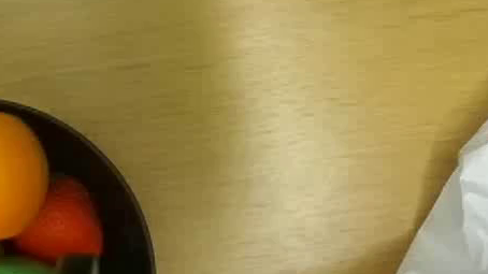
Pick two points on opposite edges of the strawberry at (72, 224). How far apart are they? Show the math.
Real size ≈ 3.8 cm
Edges: (46, 260), (91, 199)
Size in the image = √((91 - 46)² + (260 - 199)²) = 76 px
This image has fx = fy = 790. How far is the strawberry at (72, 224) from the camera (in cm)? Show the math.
Distance = focal length · real size / size in the image = 790 · 3.8 / 76 = 39.5 cm
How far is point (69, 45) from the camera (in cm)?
42.2
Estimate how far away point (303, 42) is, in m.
0.424
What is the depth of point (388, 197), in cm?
43.1
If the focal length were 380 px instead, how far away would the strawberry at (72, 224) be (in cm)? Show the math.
Distance = focal length · real size / size in the image = 380 · 3.8 / 76 = 19.0 cm
